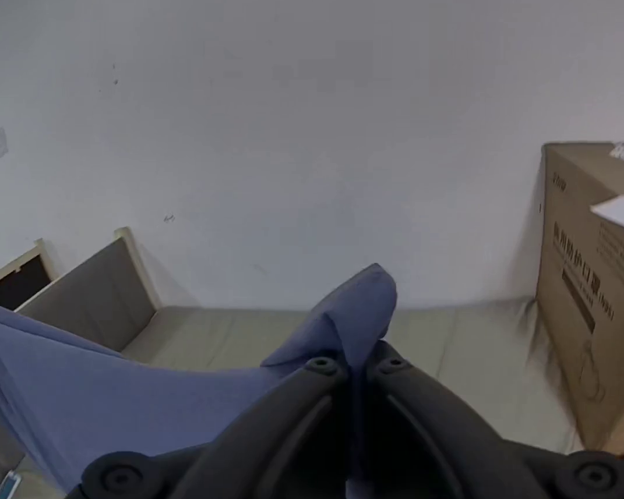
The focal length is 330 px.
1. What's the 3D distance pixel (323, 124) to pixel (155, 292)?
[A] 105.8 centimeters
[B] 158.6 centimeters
[A]
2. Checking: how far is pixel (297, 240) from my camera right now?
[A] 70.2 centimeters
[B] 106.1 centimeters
[B]
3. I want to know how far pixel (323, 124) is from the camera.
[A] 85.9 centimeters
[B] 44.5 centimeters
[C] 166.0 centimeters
[A]
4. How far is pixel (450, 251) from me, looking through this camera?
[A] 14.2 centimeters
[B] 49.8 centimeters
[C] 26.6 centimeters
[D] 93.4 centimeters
[D]
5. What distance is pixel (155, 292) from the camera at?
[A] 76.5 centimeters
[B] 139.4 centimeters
[B]
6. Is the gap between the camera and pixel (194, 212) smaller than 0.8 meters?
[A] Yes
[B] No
[B]
